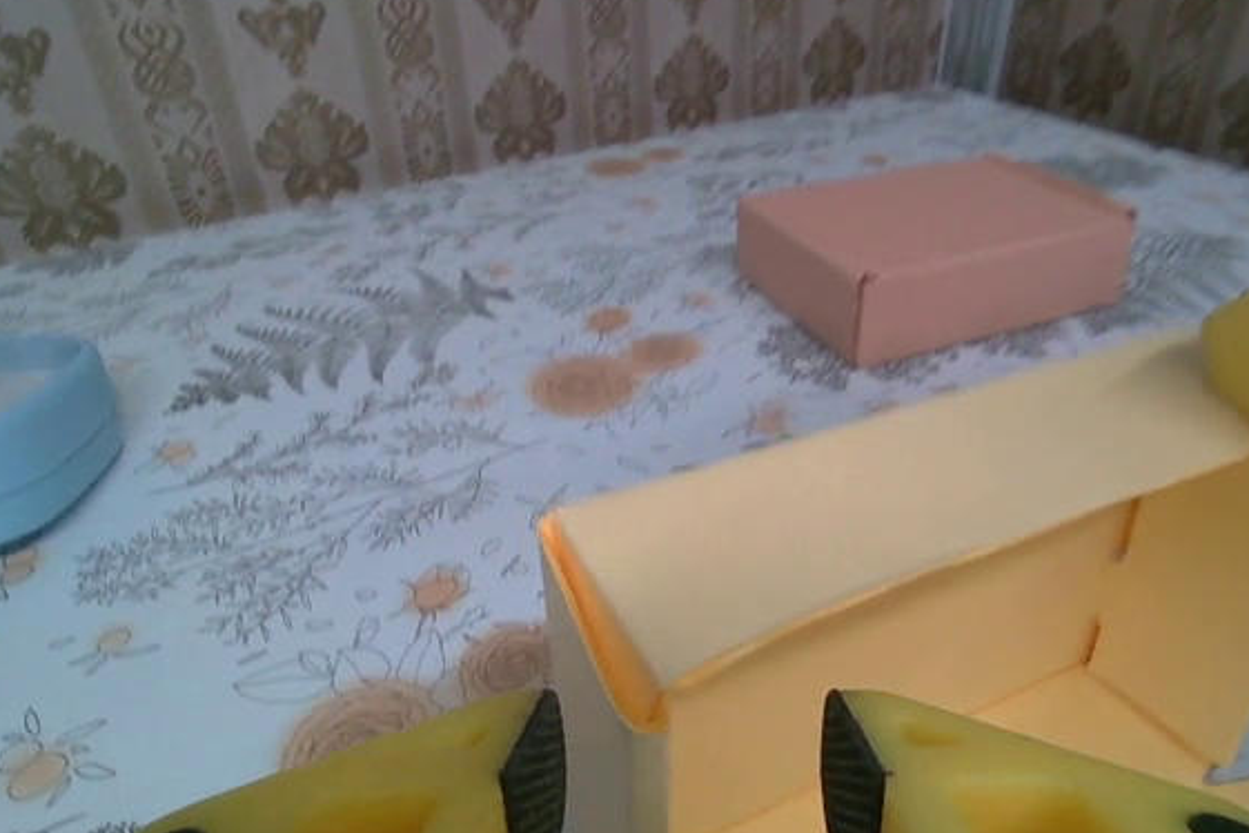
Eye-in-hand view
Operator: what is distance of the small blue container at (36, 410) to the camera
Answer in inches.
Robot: 10.5 in
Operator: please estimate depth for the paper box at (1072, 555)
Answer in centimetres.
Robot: 20.6 cm
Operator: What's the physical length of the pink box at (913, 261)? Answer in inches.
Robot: 6.6 in
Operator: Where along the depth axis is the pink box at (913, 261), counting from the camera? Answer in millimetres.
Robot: 352 mm
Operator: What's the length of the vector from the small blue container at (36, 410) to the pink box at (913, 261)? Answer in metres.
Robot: 0.313 m
